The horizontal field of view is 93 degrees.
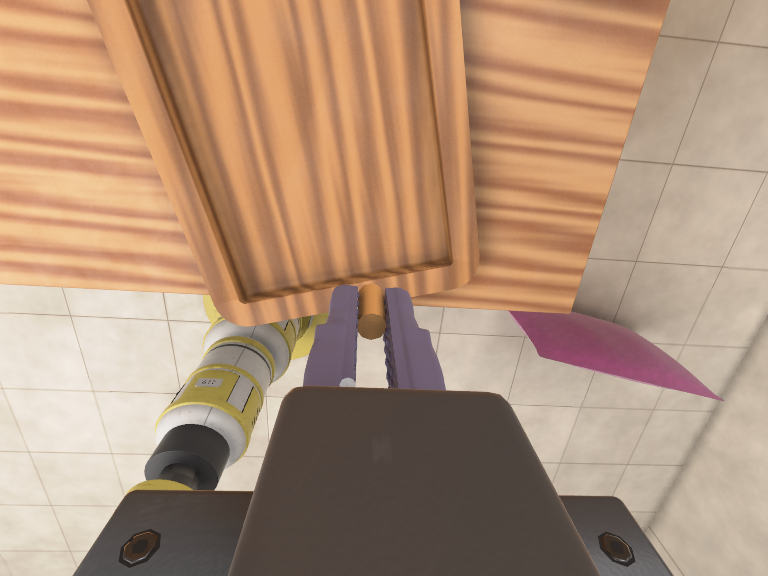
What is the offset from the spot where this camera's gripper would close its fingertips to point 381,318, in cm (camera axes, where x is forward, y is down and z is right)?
(-2.6, 0.5, 0.5)

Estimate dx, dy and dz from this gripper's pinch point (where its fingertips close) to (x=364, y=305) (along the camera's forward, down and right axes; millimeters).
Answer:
(-19, 0, -2)

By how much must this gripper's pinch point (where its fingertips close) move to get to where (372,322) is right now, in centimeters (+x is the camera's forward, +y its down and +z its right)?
(-2.5, 0.7, 0.2)

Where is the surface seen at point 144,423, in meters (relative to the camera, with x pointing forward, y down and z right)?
(1.351, 0.503, -0.889)

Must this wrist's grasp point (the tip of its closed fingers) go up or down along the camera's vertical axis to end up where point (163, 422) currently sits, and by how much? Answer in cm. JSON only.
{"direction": "down", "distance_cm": 21.8}

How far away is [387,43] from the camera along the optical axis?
29.6cm

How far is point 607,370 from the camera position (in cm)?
90.5

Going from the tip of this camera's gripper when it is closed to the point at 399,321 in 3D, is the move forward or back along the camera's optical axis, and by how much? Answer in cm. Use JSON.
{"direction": "back", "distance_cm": 3.4}

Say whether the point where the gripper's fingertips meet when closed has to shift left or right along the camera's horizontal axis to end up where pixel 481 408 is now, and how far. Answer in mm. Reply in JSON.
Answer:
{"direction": "right", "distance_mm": 19}

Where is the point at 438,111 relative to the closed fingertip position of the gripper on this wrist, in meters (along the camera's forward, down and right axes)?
(0.130, -0.152, 0.051)

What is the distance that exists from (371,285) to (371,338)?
1.17 inches

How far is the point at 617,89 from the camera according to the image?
0.320 m

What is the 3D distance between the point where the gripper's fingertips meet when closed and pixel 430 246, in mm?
211

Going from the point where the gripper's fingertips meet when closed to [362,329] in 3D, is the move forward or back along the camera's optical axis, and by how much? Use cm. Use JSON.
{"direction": "back", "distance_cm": 2.4}

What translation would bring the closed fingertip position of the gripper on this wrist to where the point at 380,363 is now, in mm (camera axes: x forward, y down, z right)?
(1122, 261, -6)

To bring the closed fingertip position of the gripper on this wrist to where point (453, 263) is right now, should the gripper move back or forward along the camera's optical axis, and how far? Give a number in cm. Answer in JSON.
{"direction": "forward", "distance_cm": 18.4}

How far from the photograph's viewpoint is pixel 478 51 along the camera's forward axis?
0.998 feet

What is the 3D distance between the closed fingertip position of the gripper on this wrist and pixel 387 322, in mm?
28
